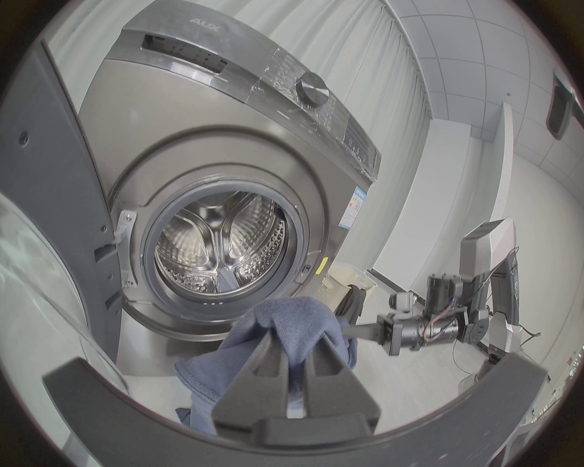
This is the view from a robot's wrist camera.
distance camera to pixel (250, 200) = 55.8 centimetres
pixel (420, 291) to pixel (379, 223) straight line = 131.2 centimetres
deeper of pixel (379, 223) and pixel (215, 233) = pixel (379, 223)
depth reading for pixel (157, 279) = 21.2 centimetres
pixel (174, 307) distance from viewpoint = 24.6 centimetres
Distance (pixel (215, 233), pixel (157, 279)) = 32.2 centimetres
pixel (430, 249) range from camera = 178.4 centimetres
